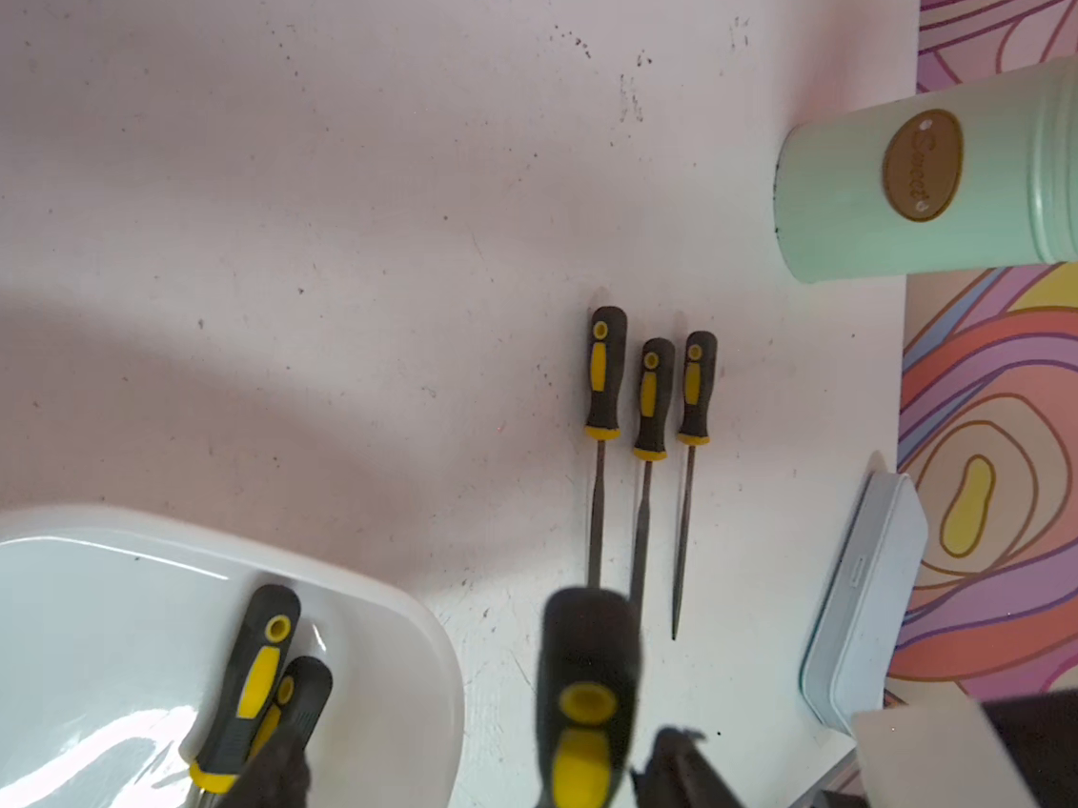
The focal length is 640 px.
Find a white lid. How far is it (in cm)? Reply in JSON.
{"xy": [863, 594], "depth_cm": 50.4}
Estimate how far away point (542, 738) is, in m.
0.095
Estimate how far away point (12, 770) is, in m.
0.180
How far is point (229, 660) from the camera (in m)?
0.211
